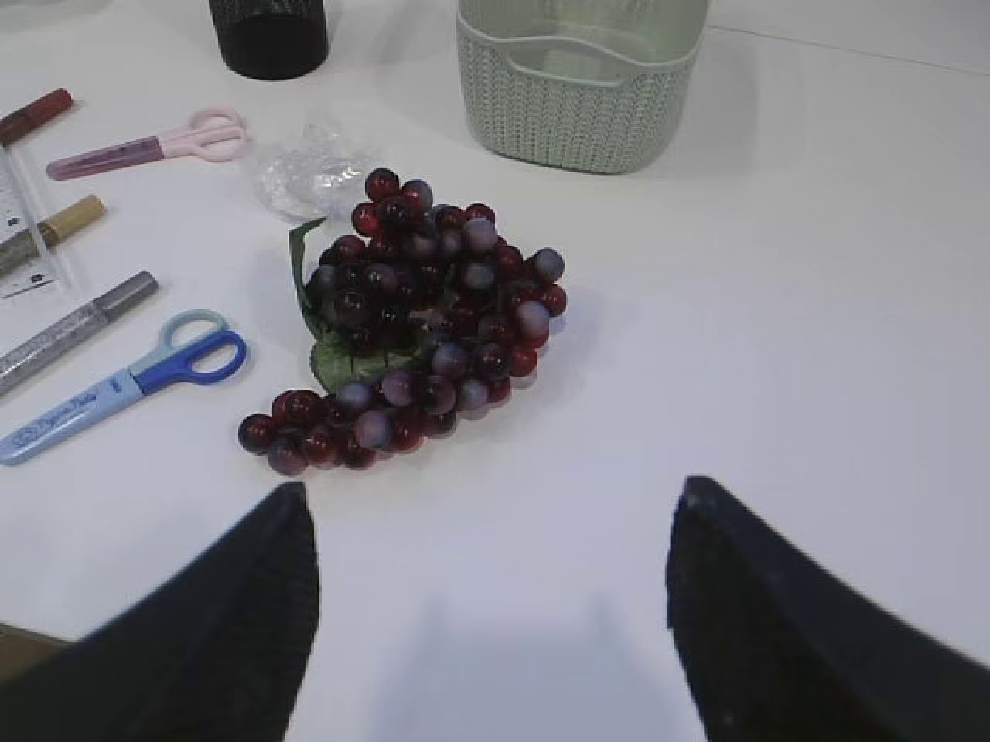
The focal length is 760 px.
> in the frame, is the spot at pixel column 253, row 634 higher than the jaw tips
no
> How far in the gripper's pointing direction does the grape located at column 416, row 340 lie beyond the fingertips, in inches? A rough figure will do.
10in
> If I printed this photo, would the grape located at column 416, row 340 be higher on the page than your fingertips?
yes
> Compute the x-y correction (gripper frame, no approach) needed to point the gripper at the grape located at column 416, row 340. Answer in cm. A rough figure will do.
3cm to the left, 9cm down
